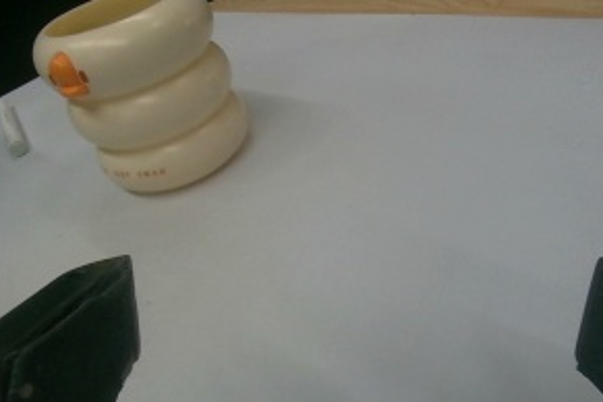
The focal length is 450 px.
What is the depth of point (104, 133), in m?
0.25
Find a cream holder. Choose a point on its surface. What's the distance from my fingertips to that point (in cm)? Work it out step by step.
Where the fingertips would meet: pixel (345, 274), depth ≈ 11.2 cm
Cream holder: pixel (129, 59), depth ≈ 22.4 cm
Forward = object depth − fingertip depth = 22.4 − 11.2 = 11.2 cm
Right of the fingertips ≈ -9.9 cm
Down from the fingertips ≈ -10.1 cm
Total distance = √(forward² + right² + down²) = √(11.2² + (-9.9)² + (-10.1)²) = 18.0 cm
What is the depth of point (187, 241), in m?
0.25
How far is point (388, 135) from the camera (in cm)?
27.6
